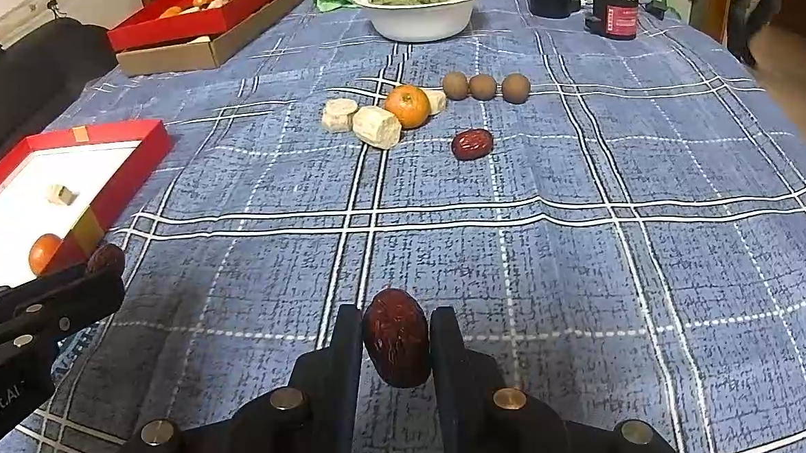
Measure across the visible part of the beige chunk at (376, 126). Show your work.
Physical span ≈ 3.6 cm
Edges: (353, 116), (399, 137)
Apparent span = √((399 − 353)² + (137 − 116)²) = 51 px
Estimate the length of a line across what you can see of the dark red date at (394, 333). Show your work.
Physical span ≈ 3.0 cm
Edges: (392, 288), (398, 387)
Apparent span = √((398 − 392)² + (387 − 288)²) = 99 px
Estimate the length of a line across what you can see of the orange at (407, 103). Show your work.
Physical span ≈ 3.3 cm
Edges: (393, 89), (425, 122)
Apparent span = √((425 − 393)² + (122 − 89)²) = 46 px
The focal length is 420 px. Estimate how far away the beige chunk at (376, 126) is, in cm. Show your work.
Depth = focal length × physical span ÷ apparent span = 420 × 3.6 ÷ 51 = 29.6 cm
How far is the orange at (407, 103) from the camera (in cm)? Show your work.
Depth = focal length × physical span ÷ apparent span = 420 × 3.3 ÷ 46 = 30.1 cm
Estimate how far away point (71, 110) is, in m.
0.47
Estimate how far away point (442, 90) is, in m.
0.34
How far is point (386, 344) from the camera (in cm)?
11.3
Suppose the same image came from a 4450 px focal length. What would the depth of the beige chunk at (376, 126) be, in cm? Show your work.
Depth = focal length × physical span ÷ apparent span = 4450 × 3.6 ÷ 51 = 314.1 cm
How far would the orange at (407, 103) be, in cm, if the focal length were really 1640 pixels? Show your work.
Depth = focal length × physical span ÷ apparent span = 1640 × 3.3 ÷ 46 = 117.7 cm
